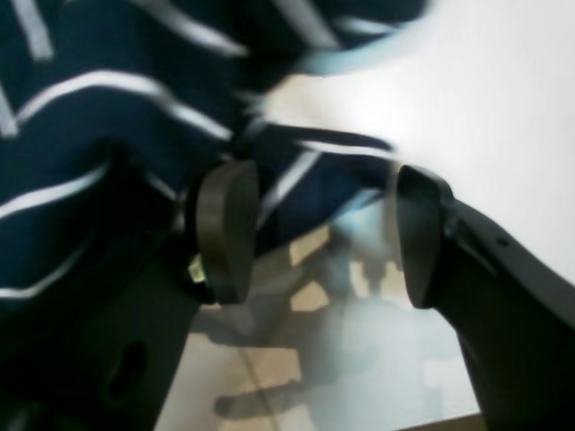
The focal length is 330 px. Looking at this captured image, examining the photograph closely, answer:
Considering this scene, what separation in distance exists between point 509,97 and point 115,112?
0.499ft

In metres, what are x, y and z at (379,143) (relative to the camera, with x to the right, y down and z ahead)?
(0.039, -0.030, 0.136)

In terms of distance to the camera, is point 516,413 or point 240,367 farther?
point 240,367

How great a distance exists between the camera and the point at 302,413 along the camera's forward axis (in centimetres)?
17.8

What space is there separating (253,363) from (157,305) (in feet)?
0.358

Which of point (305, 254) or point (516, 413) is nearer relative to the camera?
point (516, 413)

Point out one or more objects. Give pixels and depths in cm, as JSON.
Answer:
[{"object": "t-shirt", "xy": [58, 149], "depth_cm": 12.8}]

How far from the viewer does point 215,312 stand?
0.164 m

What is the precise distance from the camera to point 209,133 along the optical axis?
12.5cm

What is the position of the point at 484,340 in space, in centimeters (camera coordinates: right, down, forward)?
(4.4, 2.8, 6.9)

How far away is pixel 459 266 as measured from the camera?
2.98 inches

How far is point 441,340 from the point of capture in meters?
0.157

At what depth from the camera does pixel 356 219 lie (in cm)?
14.4

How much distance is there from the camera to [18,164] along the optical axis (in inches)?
5.29

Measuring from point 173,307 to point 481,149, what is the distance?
5.16 inches

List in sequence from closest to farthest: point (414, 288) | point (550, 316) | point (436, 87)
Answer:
point (550, 316), point (414, 288), point (436, 87)

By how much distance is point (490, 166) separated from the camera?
133 mm

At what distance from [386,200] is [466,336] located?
7.4 cm
